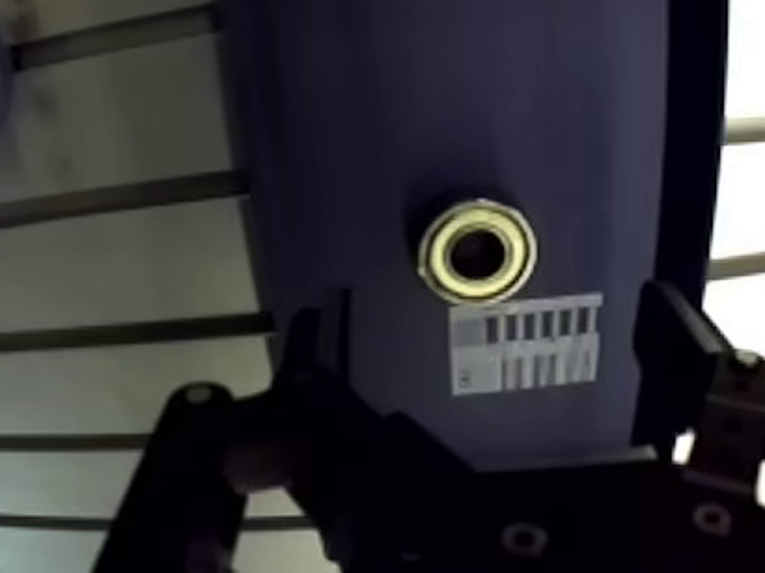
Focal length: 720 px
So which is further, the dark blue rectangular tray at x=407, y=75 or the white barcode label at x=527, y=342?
The white barcode label.
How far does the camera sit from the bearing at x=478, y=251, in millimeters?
210mm.
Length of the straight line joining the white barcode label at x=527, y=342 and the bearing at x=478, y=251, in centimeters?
4.1cm.
